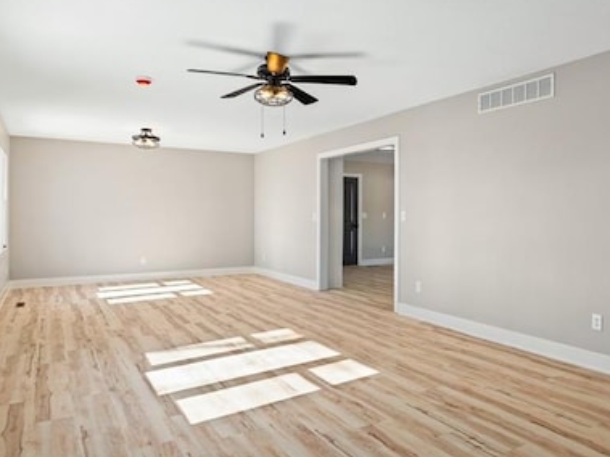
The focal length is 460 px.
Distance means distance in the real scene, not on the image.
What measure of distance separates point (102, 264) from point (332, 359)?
6257 millimetres

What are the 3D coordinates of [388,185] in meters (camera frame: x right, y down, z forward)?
(2.17, -1.09, 11.48)

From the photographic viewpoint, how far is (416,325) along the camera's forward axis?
16.9 feet

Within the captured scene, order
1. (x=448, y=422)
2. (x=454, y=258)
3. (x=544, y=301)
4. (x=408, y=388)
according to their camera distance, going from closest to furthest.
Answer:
(x=448, y=422) < (x=408, y=388) < (x=544, y=301) < (x=454, y=258)

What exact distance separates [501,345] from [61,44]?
465 cm

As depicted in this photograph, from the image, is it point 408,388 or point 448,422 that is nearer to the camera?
point 448,422

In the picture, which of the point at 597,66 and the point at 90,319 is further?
the point at 90,319

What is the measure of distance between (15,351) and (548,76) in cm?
542

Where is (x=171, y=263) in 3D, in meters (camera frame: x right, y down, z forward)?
(-2.60, 0.68, 9.39)

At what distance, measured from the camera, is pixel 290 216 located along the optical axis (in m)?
8.54

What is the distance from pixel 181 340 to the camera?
470 centimetres

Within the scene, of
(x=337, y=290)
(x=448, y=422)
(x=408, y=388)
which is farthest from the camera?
(x=337, y=290)

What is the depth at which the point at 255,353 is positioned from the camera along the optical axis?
423cm

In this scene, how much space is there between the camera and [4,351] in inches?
175

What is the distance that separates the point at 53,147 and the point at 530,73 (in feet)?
25.6

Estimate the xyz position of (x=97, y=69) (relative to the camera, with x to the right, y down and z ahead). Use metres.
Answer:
(-1.90, -1.48, 4.41)

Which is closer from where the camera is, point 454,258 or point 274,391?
point 274,391

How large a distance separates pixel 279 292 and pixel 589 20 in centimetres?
572

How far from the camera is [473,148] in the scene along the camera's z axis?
4.68 meters

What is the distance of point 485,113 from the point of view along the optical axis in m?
4.54

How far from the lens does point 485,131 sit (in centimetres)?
455

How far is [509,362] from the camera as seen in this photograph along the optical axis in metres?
3.79

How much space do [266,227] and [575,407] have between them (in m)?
7.21
